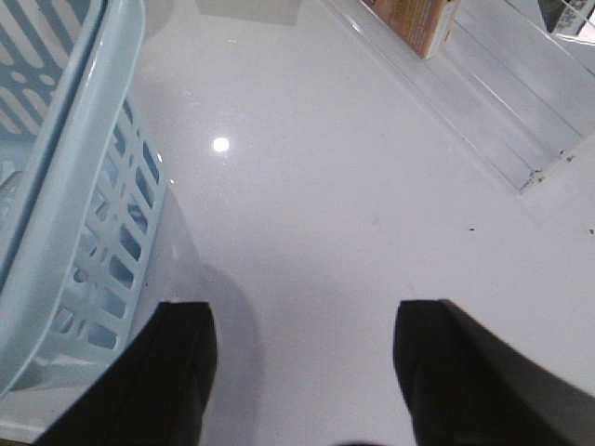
which nearer the point at column 72, row 339 vs the point at column 471, row 32: point at column 72, row 339
real distance the point at column 486, row 40 to the point at column 452, row 334 (millimetres): 394
the point at column 486, row 40 camera depth (millimetres): 418
depth order the point at column 430, row 70 vs the point at column 452, row 334 - farther: point at column 430, row 70
3D distance between the point at column 48, row 237 and the point at column 430, row 70 (millimetres): 352
camera-to-point at column 48, row 237 distance (millimetres): 151
depth of the point at column 269, row 430 (millimetres): 293
